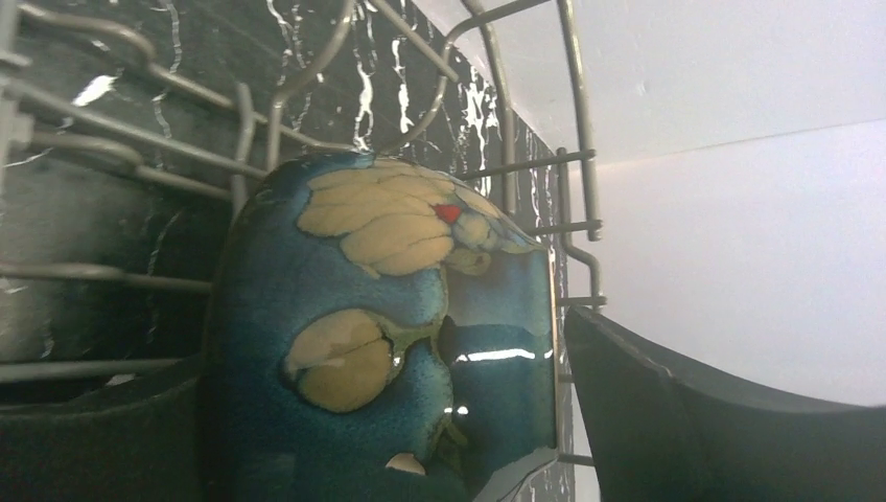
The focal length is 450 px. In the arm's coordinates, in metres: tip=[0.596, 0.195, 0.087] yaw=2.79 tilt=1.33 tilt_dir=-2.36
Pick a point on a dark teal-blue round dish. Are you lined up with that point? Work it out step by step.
Dark teal-blue round dish: pixel (376, 382)
Spot straight below the gripper: (315, 319)
Error right in the picture ≈ -0.062 m (measured parallel to the ground, though from here the point appears right of the landing spot)
Error up in the picture ≈ -0.017 m
Picture right, in the arm's axes = (cos(yaw), sin(yaw)) = (cos(2.79), sin(2.79)) = (-0.939, 0.344)
Picture up, in the arm's axes = (-sin(yaw), cos(yaw)) = (-0.344, -0.939)
Move = error right × picture right + error up × picture up = -0.062 × (-0.939, 0.344) + (-0.017) × (-0.344, -0.939) = (0.064, -0.005) m
New position = tip + move = (0.596, 0.195) + (0.064, -0.005) = (0.660, 0.190) m
Distance to move = √(0.064² + (-0.005)²) = 0.064 m
Lined up (within 0.02 m)? 0.064 ≥ 0.02, so no
